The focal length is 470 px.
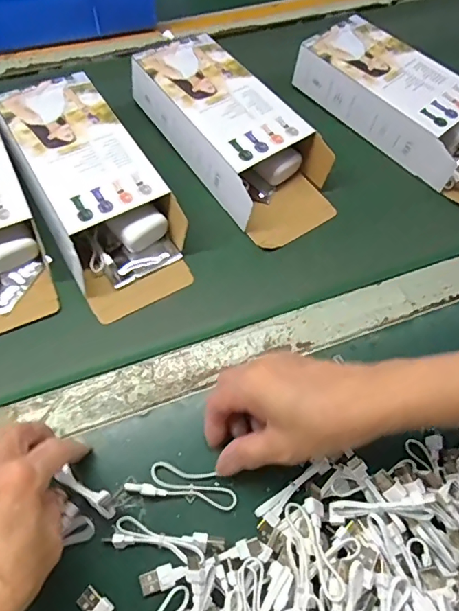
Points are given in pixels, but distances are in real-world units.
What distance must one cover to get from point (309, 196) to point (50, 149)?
0.843 ft

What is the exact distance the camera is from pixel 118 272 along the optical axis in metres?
0.432

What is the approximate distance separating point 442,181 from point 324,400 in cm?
32.0

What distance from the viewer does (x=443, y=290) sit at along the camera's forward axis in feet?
1.412

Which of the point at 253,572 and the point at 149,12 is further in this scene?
the point at 149,12

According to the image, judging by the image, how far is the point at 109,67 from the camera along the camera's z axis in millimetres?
572

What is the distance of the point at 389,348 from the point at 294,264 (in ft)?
0.426

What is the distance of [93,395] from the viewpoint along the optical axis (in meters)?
0.377

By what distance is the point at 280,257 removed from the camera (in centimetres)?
47.8

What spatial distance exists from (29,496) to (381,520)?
0.221m

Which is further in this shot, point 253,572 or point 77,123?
point 77,123

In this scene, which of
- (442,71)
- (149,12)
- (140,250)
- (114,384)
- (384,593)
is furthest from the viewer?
(149,12)

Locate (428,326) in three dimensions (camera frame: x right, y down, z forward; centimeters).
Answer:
(17.3, 1.8, 40.8)

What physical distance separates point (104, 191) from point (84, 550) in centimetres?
28.5

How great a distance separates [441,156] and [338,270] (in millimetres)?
153

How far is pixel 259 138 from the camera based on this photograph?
1.493ft

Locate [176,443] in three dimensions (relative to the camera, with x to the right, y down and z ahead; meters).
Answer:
(-0.040, 0.104, 0.352)

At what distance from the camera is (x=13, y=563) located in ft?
0.765

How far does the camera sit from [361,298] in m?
0.428

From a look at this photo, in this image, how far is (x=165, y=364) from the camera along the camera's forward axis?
390 mm

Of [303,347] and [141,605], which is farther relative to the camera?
[303,347]

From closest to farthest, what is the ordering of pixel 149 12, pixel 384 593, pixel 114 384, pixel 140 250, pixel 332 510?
pixel 384 593 < pixel 332 510 < pixel 114 384 < pixel 140 250 < pixel 149 12

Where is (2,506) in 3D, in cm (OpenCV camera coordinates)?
(-12.0, 10.6, 24.7)
